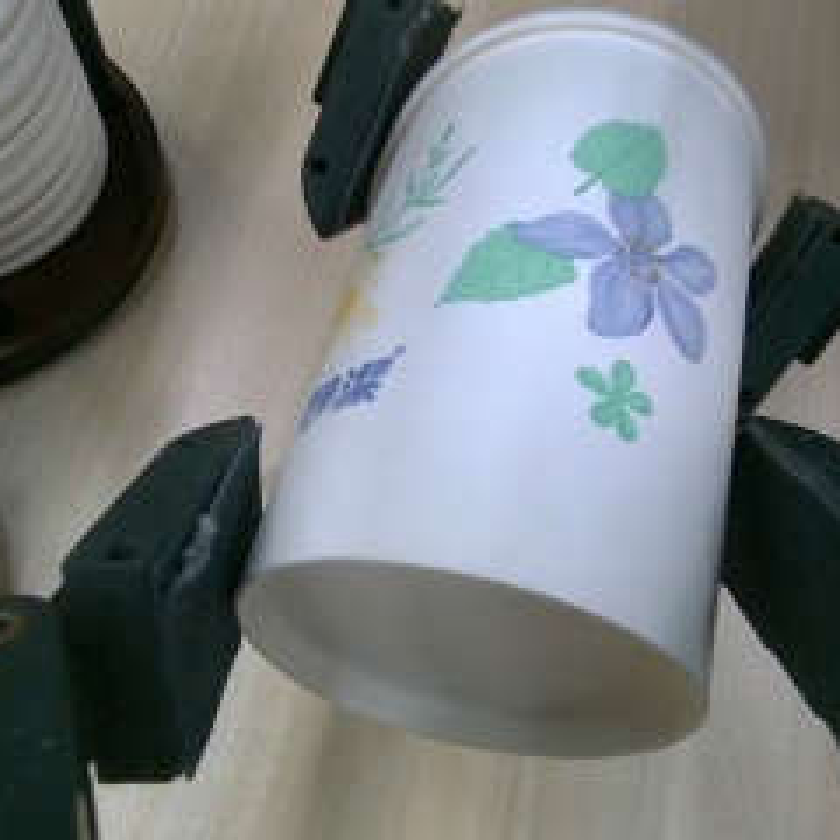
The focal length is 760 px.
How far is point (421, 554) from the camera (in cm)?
7.0
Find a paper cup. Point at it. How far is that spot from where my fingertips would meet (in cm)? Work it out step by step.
Where the fingertips would meet: pixel (485, 470), depth ~ 11.4 cm
Paper cup: pixel (477, 593), depth ~ 7.1 cm
Forward = object depth - fingertip depth = 7.1 - 11.4 = -4.3 cm
Right of the fingertips ~ -0.4 cm
Down from the fingertips ~ 0.9 cm
Total distance = sqrt(forward**2 + right**2 + down**2) = sqrt((-4.3)**2 + (-0.4)**2 + 0.9**2) = 4.4 cm
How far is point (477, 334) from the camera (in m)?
0.081
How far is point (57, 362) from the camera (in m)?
0.172
